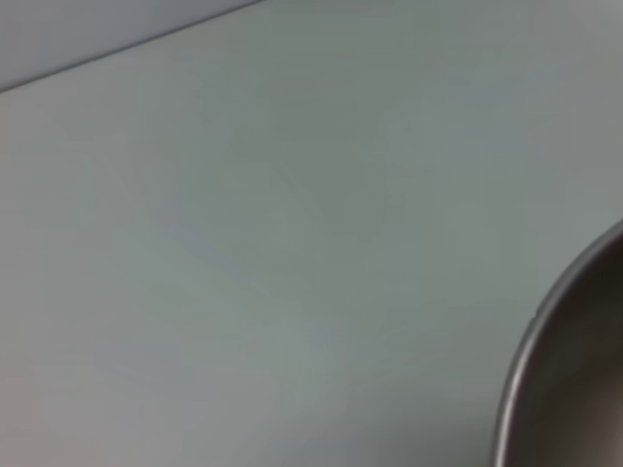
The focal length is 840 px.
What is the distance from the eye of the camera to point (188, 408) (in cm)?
27.8

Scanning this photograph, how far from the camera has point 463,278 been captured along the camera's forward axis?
330 mm

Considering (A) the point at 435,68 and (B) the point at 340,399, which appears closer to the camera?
(B) the point at 340,399

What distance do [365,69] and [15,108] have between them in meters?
0.158

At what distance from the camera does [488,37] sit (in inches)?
16.68

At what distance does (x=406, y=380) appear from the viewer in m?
0.299

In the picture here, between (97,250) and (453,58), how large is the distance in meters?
0.201

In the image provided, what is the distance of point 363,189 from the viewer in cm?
34.9

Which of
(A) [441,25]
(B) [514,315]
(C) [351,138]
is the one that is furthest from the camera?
(A) [441,25]

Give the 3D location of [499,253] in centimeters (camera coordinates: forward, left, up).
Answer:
(34.1, -7.4, -0.8)

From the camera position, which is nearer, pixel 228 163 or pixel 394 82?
pixel 228 163

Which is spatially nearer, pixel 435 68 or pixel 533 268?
pixel 533 268

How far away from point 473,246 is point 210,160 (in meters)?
0.111

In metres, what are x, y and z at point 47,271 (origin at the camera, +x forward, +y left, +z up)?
(0.299, 0.095, -0.014)

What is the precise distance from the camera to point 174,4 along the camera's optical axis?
37.4cm

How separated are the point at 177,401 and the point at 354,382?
61mm

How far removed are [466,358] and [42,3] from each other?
21.1 cm

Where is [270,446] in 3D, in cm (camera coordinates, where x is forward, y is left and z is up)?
(27.5, 1.4, -6.9)

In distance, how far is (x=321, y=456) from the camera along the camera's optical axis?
276mm

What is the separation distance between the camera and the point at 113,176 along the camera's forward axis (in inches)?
13.00

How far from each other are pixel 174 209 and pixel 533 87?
18.7 centimetres

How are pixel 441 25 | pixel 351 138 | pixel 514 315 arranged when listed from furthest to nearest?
pixel 441 25 > pixel 351 138 > pixel 514 315

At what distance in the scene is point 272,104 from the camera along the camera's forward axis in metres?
0.370
